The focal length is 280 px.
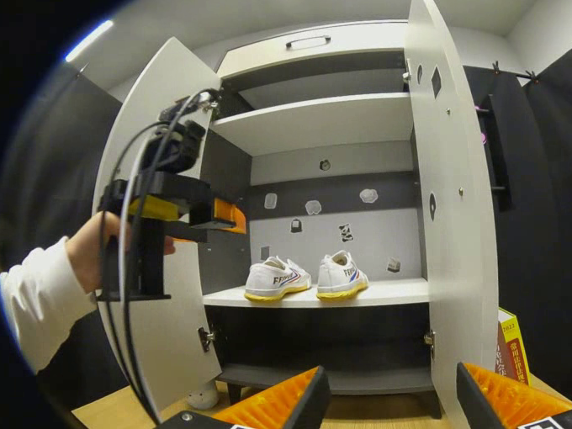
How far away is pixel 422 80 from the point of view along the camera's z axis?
339 millimetres

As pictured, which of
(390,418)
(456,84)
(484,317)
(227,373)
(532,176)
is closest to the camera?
(484,317)

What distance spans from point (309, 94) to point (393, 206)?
0.48m

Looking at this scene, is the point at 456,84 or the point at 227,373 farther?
the point at 227,373

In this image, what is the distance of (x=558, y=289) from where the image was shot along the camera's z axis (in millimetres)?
546

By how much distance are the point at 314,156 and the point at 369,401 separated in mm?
789

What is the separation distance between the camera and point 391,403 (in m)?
0.41

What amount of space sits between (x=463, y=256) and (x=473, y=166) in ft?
0.32

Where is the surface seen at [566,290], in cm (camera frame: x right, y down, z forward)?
(94.1, 29.0, 50.4)

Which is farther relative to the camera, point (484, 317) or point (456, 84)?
point (456, 84)

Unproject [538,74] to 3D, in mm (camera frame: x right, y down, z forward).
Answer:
(1027, -825, 662)

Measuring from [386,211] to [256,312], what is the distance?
21.08 inches

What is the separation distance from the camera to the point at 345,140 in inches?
30.61

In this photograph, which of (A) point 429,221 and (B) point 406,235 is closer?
(A) point 429,221

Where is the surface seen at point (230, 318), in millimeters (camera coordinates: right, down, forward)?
(-170, 299, 666)

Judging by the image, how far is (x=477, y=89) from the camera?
84.6 cm

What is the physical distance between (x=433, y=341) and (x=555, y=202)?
0.86 metres

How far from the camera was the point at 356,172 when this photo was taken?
78.7 cm

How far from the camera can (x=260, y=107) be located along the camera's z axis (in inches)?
34.03

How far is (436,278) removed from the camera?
1.079 feet

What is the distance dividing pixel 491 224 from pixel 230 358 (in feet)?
2.28

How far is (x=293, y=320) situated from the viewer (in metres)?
0.76

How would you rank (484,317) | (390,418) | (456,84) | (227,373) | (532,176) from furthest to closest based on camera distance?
(532,176)
(227,373)
(390,418)
(456,84)
(484,317)
